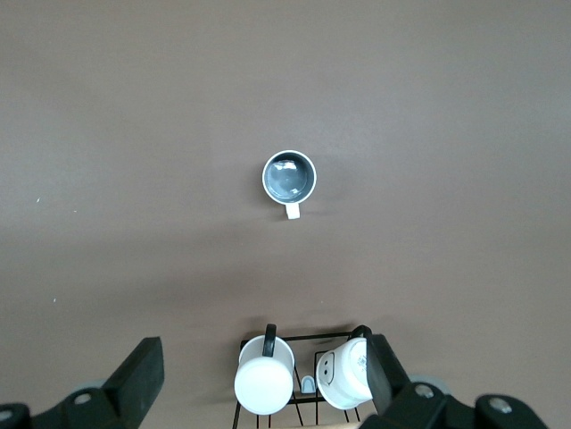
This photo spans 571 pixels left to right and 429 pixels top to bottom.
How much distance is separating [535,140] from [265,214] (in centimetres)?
50.4

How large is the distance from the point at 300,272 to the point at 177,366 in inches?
11.63

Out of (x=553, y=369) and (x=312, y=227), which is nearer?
(x=312, y=227)

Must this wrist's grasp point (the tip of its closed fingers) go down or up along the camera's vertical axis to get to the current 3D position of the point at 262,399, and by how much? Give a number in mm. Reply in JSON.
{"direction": "down", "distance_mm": 206}

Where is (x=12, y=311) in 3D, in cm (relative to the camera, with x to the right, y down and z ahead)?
(-50.6, 17.6, 63.0)

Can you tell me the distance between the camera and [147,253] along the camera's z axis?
2.045ft

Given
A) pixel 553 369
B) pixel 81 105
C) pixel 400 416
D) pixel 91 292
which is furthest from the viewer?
pixel 553 369

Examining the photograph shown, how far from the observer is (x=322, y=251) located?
63.1 centimetres

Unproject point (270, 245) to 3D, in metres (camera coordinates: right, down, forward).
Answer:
(-0.031, 0.053, 0.627)

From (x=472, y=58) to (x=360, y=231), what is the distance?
1.171 ft

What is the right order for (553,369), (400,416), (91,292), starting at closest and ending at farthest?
(400,416)
(91,292)
(553,369)

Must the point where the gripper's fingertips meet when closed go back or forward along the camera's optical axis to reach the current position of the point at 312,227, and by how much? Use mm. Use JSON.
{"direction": "forward", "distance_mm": 461}

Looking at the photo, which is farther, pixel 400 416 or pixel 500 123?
pixel 500 123

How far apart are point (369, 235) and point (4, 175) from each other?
65.6 centimetres

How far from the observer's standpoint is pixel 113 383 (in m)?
0.12

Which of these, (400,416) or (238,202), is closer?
(400,416)

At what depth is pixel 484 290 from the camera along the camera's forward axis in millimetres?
648

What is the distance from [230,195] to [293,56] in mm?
262

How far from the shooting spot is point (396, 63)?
1.946ft

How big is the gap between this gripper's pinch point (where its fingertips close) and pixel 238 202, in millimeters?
467

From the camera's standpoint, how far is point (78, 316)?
63.4 centimetres

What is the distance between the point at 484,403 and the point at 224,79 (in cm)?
59.3

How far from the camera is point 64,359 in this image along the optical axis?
2.112ft

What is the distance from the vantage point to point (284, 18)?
1.901 ft

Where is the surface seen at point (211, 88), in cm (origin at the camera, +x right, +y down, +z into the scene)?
(-13.2, -21.9, 59.1)

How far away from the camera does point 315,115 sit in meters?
0.60

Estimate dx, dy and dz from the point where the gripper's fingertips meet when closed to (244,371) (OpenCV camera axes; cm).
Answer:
(-5.2, 16.4, 33.2)
